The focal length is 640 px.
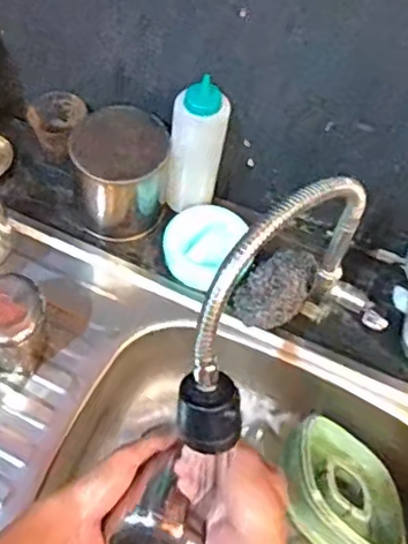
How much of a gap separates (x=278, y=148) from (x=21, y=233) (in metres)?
0.320

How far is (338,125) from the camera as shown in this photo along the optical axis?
2.198ft

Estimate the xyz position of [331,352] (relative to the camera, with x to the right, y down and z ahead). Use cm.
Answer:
(13.8, 8.4, 76.2)

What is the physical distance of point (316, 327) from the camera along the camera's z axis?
0.764m

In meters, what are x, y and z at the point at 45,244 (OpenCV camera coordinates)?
(-0.196, -0.034, 0.778)

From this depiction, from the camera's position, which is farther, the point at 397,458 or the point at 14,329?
the point at 397,458

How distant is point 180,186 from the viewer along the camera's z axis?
0.772 meters

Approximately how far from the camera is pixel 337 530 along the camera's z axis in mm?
660

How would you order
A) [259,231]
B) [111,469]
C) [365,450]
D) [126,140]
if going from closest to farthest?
[259,231]
[111,469]
[126,140]
[365,450]

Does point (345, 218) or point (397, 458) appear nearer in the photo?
point (345, 218)

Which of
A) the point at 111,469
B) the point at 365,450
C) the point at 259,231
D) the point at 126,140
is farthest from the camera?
the point at 365,450

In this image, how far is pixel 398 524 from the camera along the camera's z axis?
733mm

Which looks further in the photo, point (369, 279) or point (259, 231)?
point (369, 279)

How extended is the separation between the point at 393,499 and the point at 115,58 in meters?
0.571

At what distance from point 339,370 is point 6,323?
0.356 m

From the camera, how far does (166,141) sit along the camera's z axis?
707mm

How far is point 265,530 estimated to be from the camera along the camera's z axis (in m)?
0.519

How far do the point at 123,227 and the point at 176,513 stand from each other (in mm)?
338

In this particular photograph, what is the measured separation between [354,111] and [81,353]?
1.252 ft

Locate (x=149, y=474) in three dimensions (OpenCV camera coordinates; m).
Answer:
(-0.051, 0.176, 0.603)

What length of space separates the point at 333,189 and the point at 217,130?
226 millimetres

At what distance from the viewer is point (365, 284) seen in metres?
0.787

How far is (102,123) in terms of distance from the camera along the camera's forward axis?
2.377ft
